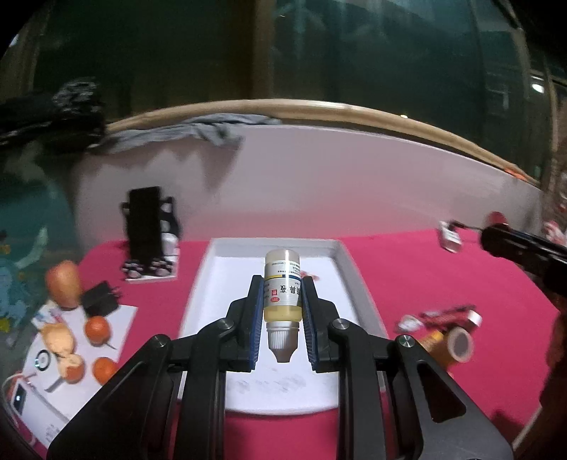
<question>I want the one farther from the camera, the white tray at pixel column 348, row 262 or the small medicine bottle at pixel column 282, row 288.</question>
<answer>The white tray.</answer>
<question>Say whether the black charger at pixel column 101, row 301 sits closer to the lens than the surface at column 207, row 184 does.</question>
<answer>Yes.</answer>
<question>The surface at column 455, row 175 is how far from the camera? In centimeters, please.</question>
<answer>48.3 cm.</answer>
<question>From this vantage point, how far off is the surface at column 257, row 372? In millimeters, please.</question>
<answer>223 mm.</answer>
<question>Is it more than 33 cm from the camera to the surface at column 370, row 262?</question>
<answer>Yes.</answer>
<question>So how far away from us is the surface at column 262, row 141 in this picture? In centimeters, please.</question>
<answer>38.3 cm.</answer>
